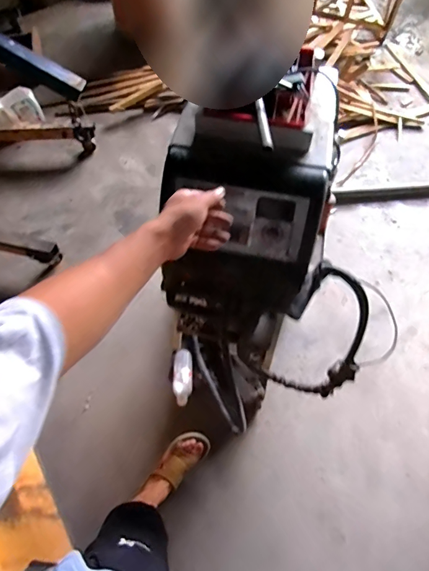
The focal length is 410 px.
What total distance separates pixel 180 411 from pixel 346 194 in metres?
1.283

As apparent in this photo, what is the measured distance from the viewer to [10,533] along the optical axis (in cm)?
83.3

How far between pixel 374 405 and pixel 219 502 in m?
0.642

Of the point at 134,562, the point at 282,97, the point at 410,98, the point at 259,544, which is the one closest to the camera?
the point at 134,562

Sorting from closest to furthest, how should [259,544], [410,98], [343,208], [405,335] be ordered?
[259,544] → [405,335] → [343,208] → [410,98]

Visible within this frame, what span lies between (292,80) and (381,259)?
3.791ft

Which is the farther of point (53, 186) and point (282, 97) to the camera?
point (53, 186)

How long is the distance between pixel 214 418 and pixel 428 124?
198.8 cm

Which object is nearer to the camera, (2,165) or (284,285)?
(284,285)

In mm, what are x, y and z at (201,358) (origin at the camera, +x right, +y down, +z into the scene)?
(-47, 255, 1434)

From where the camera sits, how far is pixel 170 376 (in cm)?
142.0

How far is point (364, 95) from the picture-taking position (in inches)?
91.03

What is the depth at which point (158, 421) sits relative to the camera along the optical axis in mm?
1388

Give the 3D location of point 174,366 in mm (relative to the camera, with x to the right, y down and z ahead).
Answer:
(-137, 279, 1401)

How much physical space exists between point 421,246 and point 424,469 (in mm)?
936

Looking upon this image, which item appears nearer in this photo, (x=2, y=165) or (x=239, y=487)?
(x=239, y=487)

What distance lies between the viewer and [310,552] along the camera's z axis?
1230 mm

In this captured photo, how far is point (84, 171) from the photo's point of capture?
201.2 cm

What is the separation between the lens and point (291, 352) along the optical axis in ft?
5.193

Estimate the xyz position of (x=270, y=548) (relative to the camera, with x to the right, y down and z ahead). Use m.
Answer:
(0.174, 0.816, 1.268)

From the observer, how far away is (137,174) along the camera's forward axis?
207.9cm

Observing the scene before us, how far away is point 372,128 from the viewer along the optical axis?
2.207 m

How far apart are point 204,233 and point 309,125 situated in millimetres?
346
